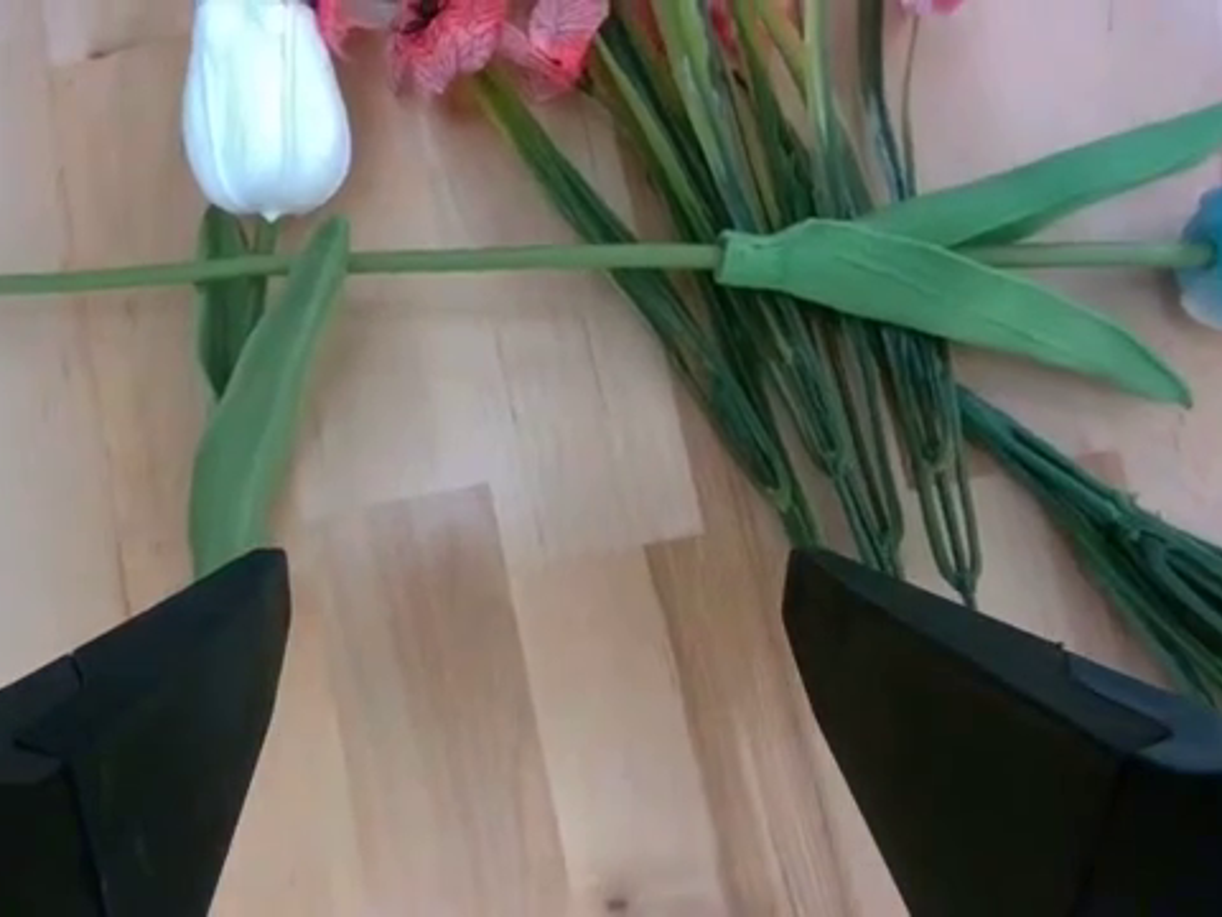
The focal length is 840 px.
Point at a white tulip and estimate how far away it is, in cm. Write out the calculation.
Position in the image: (268, 105)
Edge pixels: (184, 110), (344, 110)
Apparent size = 344 − 184 = 160 px
True size ≈ 3.3 cm
Depth = focal length × true size / apparent size = 840 × 3.3 / 160 = 17.3 cm
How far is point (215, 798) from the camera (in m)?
0.084
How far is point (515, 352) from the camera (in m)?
0.193
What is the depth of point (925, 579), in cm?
17.7
